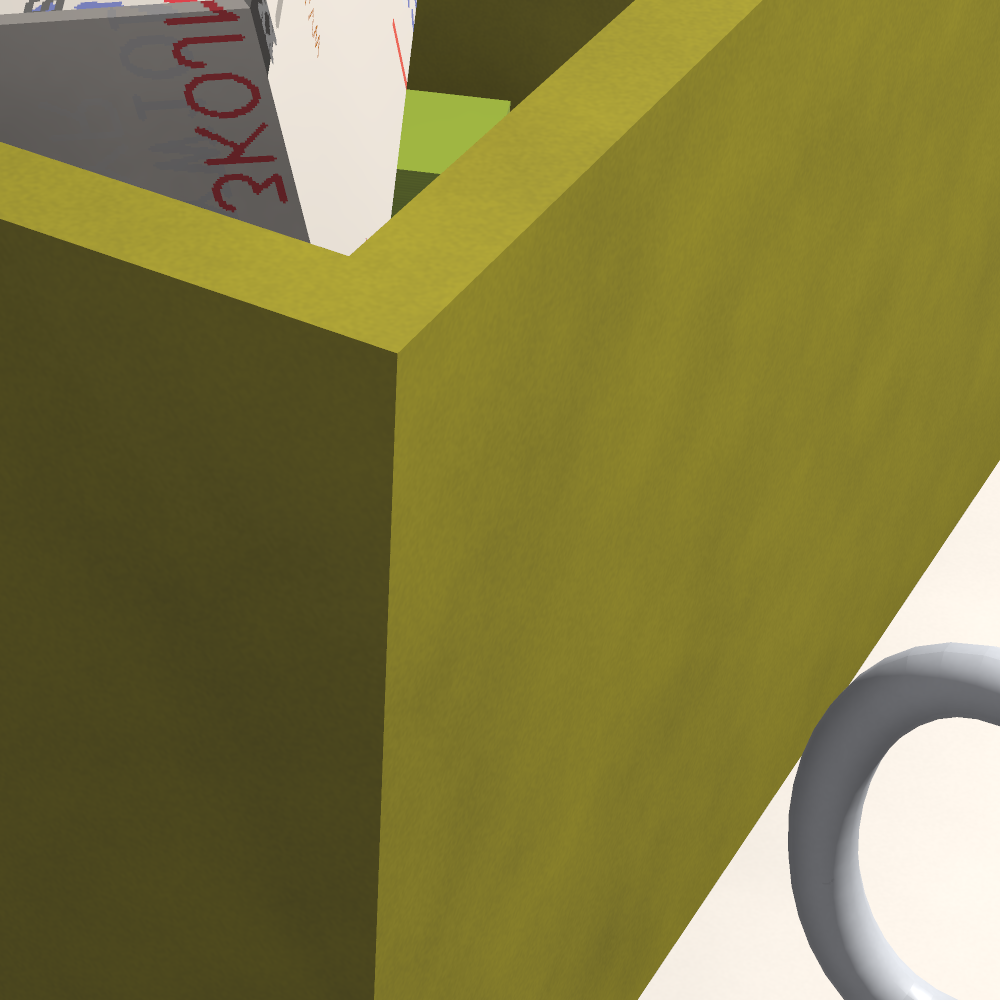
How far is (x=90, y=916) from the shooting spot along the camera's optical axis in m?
0.350

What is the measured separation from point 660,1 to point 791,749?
0.176 m

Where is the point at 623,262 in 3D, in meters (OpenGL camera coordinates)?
(0.014, 0.027, -0.329)

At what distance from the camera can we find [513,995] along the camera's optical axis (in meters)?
0.382

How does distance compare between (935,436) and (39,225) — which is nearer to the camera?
(39,225)

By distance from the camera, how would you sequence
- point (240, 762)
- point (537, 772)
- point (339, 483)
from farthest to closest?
1. point (537, 772)
2. point (240, 762)
3. point (339, 483)

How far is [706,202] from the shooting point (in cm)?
34.9

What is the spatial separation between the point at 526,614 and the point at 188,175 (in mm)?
65

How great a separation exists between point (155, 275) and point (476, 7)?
33.1 cm

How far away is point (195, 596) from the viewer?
1.019ft

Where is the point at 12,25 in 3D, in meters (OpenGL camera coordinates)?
(-0.054, 0.052, -0.315)

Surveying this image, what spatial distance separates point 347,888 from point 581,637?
0.052m

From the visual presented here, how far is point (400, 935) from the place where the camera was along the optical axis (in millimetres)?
333

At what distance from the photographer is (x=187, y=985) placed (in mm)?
348

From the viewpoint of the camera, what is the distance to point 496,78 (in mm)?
614

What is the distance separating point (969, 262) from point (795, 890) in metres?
0.134

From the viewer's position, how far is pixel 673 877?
17.26 inches

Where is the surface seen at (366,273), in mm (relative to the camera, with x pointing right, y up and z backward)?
(-14, 23, -290)

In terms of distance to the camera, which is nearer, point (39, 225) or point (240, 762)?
point (39, 225)

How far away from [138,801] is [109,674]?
0.060 feet

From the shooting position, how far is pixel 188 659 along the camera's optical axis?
31.6 centimetres

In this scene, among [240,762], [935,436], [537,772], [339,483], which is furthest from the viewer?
[935,436]

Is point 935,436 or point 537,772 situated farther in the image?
point 935,436
